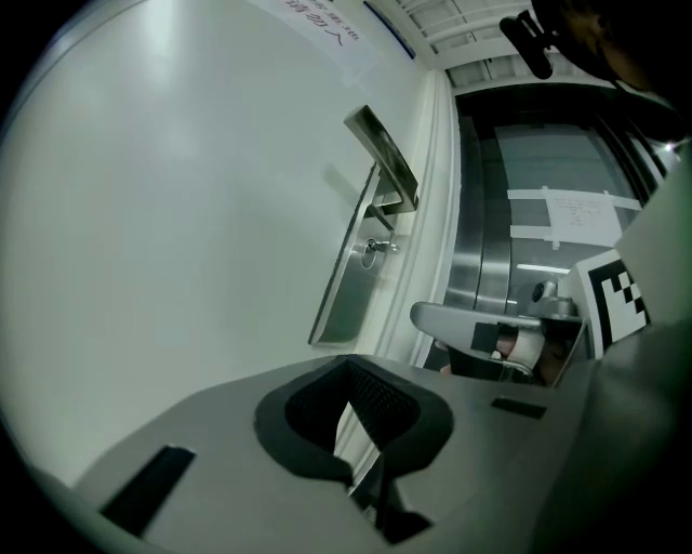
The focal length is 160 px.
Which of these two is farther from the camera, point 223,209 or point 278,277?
point 278,277

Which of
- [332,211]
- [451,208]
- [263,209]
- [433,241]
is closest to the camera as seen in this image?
[263,209]

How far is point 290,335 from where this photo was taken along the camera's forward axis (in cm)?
15.6

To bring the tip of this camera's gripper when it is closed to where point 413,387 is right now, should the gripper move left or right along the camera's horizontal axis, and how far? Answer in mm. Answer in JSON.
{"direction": "right", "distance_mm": 23}

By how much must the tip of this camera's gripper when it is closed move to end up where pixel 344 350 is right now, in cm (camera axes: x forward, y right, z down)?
(9.7, -1.2, 4.5)

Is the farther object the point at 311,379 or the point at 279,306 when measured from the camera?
the point at 279,306

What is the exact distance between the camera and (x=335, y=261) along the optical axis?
0.186 meters

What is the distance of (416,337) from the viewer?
0.262 metres

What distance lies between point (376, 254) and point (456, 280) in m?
0.362

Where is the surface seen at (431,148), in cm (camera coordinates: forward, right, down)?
(28.4, 18.8, -28.4)

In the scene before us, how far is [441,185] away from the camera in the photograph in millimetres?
292

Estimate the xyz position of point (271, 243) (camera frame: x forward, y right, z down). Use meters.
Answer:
(0.134, -0.066, -0.028)

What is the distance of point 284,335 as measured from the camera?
0.152 metres

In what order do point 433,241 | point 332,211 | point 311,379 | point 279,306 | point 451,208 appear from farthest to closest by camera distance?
point 451,208, point 433,241, point 332,211, point 279,306, point 311,379

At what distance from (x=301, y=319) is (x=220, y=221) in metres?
0.117

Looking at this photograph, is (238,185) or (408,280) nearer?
(238,185)

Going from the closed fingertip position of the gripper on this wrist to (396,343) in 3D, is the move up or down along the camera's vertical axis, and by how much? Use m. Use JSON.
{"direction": "down", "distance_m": 0.050}

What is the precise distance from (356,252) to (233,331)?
0.498ft

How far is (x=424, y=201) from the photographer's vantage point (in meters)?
0.263

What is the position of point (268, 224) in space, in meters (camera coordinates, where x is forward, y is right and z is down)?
(0.130, -0.068, -0.045)

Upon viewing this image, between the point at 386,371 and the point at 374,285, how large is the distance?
5.85 inches

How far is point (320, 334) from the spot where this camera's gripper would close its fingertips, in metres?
0.078

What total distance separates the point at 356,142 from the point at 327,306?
0.710 feet

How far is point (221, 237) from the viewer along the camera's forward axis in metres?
0.105

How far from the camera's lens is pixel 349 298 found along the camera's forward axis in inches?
7.75

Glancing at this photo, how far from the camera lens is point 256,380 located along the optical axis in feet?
0.229

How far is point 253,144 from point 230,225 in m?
0.075
